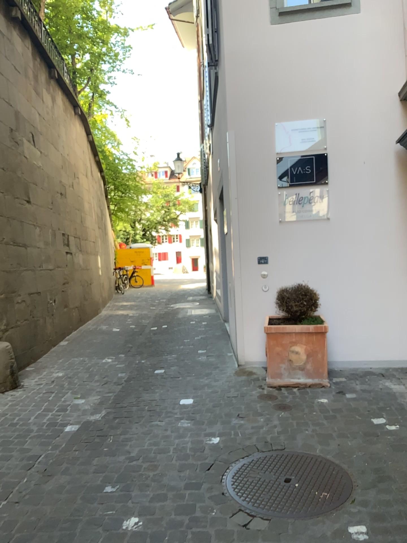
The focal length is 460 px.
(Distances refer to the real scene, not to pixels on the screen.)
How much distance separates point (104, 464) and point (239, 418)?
108 cm

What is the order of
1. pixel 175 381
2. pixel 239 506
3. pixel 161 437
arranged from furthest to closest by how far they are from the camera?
pixel 175 381
pixel 161 437
pixel 239 506

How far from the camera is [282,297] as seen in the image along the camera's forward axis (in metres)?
4.14

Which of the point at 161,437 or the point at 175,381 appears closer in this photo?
the point at 161,437

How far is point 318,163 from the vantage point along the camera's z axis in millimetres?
4594

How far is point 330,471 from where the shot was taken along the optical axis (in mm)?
2605

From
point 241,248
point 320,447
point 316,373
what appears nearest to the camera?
point 320,447

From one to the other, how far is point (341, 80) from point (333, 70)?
140 mm

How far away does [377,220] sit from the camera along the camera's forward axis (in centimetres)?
452

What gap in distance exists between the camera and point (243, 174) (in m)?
4.73

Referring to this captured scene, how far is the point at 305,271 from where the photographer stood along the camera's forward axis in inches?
183

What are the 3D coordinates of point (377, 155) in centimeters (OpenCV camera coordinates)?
(171, -114, 451)

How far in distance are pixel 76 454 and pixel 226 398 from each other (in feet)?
4.42

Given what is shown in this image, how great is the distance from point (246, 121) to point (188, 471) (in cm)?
344

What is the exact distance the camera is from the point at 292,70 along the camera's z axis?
4641 millimetres

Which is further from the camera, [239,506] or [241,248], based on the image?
[241,248]

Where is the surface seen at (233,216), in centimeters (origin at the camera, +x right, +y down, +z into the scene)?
(30, -56, 476)

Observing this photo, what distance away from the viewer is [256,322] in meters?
4.71

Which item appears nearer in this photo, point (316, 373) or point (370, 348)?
point (316, 373)

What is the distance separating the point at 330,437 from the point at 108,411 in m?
1.79

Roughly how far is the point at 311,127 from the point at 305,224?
98 centimetres

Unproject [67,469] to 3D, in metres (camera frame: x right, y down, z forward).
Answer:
(-0.85, 1.24, 2.85)

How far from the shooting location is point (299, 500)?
7.66ft
